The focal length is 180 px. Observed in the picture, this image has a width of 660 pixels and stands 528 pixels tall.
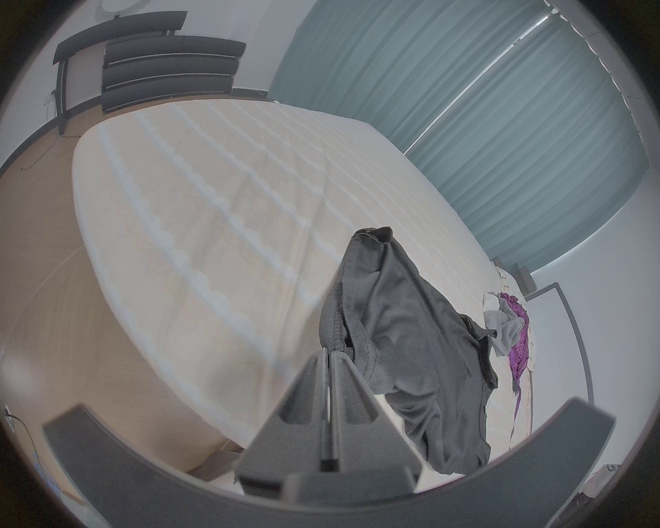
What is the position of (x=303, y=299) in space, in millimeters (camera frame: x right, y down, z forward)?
(-28, 39, 192)

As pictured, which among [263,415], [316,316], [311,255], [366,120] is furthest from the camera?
[366,120]

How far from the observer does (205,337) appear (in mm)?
126

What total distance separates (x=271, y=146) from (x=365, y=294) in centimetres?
32.0

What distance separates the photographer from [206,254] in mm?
156

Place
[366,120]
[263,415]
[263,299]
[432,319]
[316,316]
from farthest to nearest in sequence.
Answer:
[366,120]
[432,319]
[316,316]
[263,299]
[263,415]

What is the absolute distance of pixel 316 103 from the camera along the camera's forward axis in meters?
1.351

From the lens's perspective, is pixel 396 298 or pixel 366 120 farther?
pixel 366 120

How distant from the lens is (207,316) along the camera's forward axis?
0.440 ft

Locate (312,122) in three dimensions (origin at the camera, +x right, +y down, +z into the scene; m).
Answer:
(-0.054, -0.466, 0.493)

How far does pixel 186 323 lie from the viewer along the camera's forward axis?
12.2cm

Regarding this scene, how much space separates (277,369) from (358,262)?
0.542 feet

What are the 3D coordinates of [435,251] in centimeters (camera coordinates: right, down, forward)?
(30.1, -3.6, 45.9)

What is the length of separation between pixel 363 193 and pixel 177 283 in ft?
1.231

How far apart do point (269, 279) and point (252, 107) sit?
49.2cm

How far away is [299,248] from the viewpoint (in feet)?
0.723

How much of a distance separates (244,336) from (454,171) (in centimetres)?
171.0

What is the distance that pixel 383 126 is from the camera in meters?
1.244

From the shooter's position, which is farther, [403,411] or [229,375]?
[403,411]

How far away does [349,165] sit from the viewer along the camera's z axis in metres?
0.430

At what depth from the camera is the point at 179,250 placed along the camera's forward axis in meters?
0.142

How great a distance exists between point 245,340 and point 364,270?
17.0cm

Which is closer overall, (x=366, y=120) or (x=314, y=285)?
(x=314, y=285)
